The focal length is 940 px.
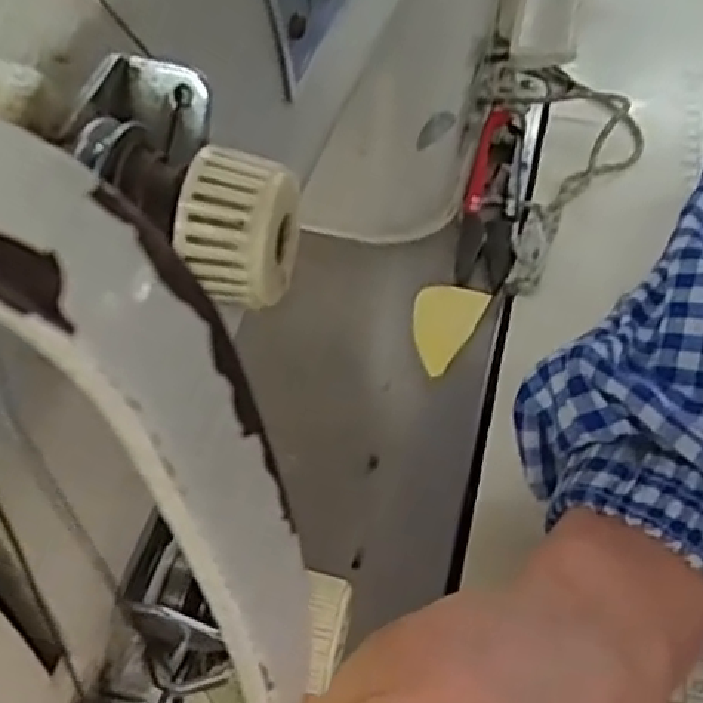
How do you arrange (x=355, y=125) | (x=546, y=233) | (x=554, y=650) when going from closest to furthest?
1. (x=554, y=650)
2. (x=355, y=125)
3. (x=546, y=233)

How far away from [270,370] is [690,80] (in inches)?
16.15

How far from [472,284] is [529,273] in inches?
0.92

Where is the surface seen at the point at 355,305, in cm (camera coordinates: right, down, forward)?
(0.2, -1.8, 38.0)

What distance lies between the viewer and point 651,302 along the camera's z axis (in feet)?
1.054

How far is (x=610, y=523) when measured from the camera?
0.259m

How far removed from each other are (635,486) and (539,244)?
155mm

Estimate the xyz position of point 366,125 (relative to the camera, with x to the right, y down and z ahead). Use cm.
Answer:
(0.6, -8.6, 36.7)

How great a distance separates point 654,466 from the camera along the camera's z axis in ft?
0.871

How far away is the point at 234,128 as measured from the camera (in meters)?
0.154

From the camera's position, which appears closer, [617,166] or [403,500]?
[403,500]

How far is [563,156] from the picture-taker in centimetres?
45.0

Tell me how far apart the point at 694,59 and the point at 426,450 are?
1.291ft

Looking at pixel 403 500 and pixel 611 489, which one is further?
pixel 403 500

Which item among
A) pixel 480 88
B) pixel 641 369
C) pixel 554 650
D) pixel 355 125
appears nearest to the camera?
pixel 554 650

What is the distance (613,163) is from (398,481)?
21.0cm

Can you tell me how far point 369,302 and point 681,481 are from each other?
0.159 metres

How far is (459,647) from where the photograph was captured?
220mm

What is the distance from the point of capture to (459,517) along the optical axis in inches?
12.79

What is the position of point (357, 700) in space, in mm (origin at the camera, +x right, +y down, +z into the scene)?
(1, 82, 215)

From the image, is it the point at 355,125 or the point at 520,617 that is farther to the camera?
the point at 355,125

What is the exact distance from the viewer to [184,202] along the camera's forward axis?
3.47 inches

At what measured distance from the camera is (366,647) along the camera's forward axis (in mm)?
225
